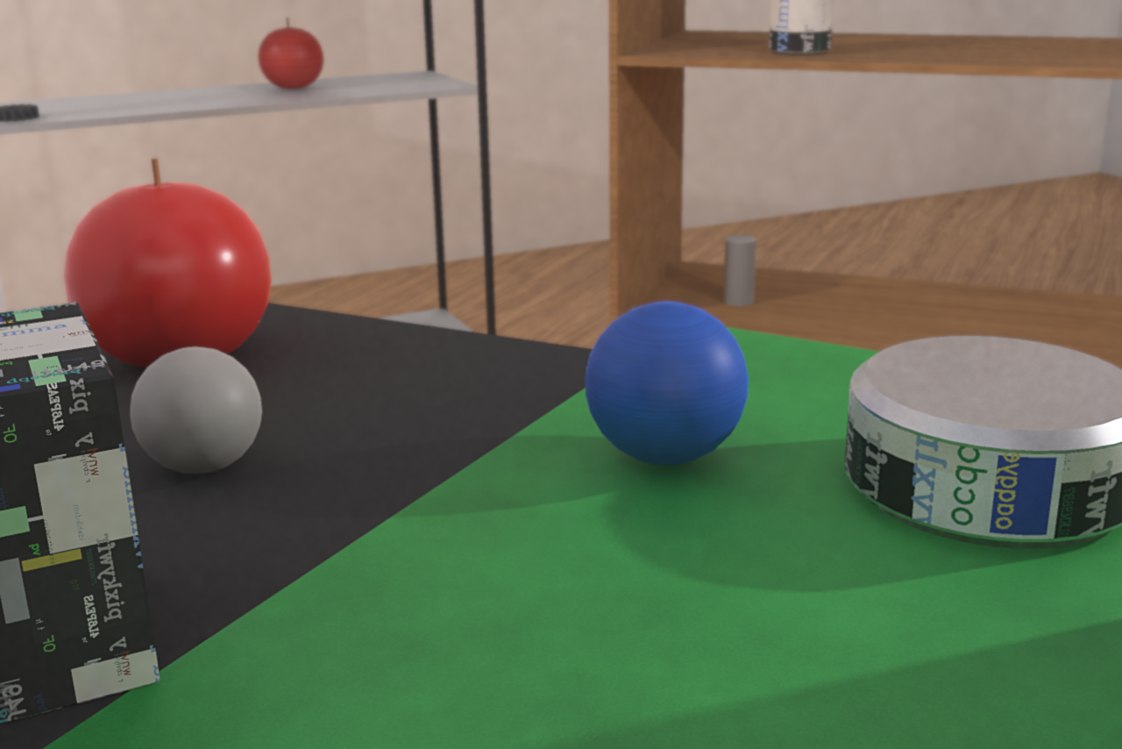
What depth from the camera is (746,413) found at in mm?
440

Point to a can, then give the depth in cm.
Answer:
[989, 440], 33.5 cm

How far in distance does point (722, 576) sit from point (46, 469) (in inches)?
6.67

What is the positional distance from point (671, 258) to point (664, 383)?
131.5 centimetres

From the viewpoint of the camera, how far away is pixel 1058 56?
1.300 metres

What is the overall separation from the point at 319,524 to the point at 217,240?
0.143 meters

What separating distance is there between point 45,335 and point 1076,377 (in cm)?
28.1

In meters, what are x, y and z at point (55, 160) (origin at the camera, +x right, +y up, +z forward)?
(-0.995, 0.422, 2.490)

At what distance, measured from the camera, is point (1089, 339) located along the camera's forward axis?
1398 mm

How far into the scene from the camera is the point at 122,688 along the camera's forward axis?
290 millimetres

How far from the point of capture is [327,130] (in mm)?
2700

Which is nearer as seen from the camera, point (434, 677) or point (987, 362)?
point (434, 677)

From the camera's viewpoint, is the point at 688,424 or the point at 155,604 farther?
the point at 688,424

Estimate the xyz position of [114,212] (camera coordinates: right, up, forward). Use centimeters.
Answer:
(-16.2, 5.9, 45.9)

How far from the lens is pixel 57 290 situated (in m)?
2.569

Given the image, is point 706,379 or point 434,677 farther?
point 706,379

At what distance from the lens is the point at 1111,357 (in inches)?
52.96

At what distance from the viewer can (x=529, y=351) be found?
50.4cm
